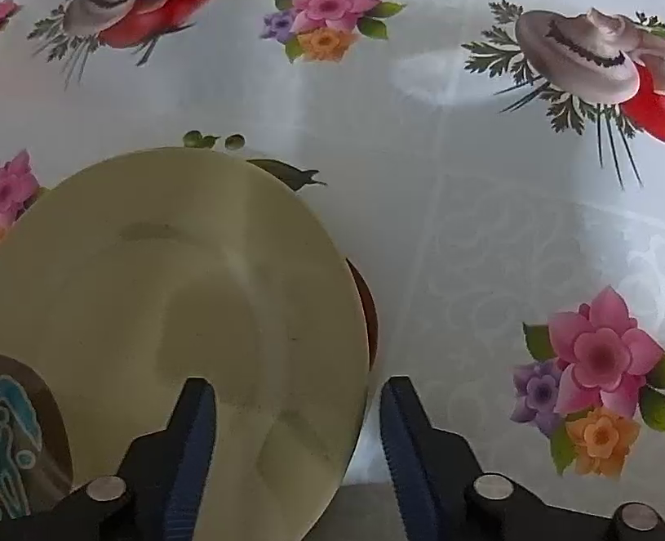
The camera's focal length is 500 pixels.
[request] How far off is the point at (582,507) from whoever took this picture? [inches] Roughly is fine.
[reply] 5
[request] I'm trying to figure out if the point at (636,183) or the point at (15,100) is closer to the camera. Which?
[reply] point at (636,183)
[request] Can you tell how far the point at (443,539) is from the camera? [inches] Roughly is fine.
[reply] 3
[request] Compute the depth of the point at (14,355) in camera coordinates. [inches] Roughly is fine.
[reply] 6
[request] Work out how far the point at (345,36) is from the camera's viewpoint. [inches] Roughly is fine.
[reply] 8
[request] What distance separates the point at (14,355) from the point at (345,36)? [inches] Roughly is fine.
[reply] 7
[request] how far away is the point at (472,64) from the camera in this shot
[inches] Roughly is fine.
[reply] 7
